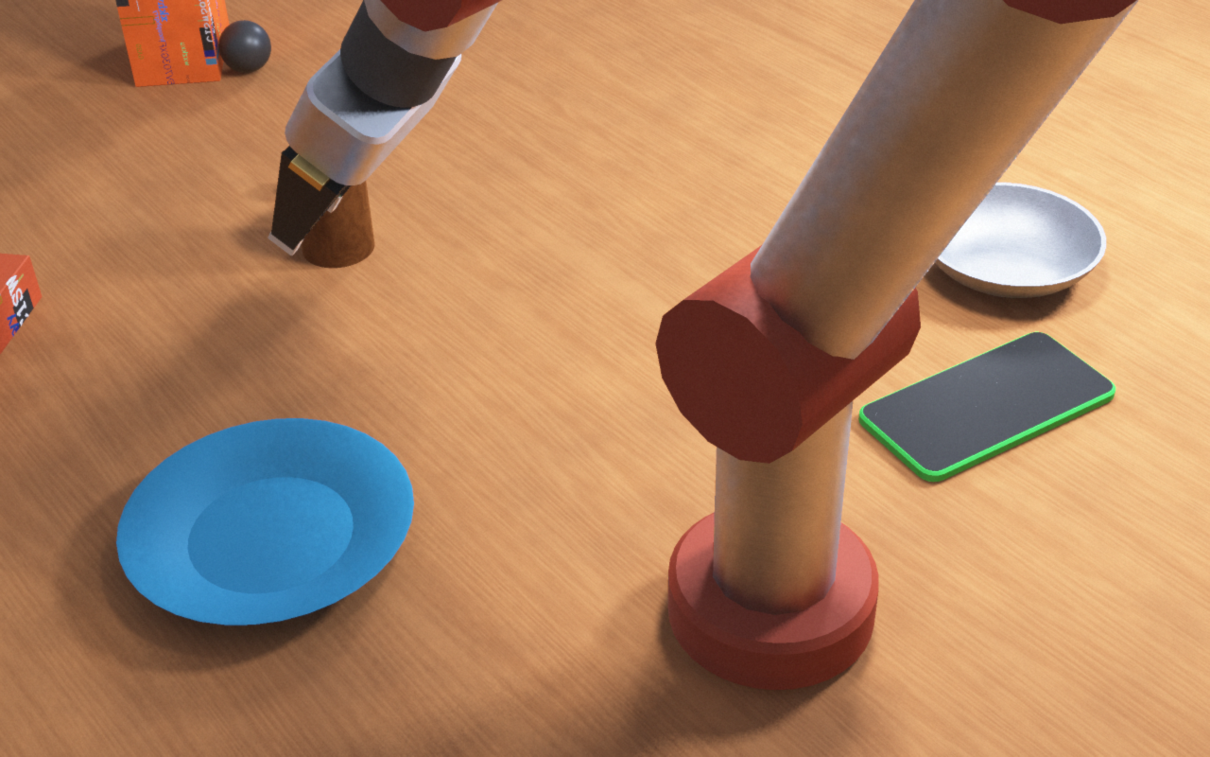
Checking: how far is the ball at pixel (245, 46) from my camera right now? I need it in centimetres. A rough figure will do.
130 cm.
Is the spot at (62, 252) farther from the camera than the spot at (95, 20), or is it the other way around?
The spot at (95, 20).
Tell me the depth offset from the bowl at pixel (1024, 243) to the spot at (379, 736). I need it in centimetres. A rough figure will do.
-31 cm.
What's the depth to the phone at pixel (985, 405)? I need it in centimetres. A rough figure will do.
96 cm.
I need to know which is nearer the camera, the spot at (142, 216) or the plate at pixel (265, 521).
The plate at pixel (265, 521).
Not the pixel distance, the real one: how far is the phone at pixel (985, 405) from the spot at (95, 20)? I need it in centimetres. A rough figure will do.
88 cm.
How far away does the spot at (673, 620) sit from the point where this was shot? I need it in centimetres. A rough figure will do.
83 cm.
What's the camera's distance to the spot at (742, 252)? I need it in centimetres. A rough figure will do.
111 cm.
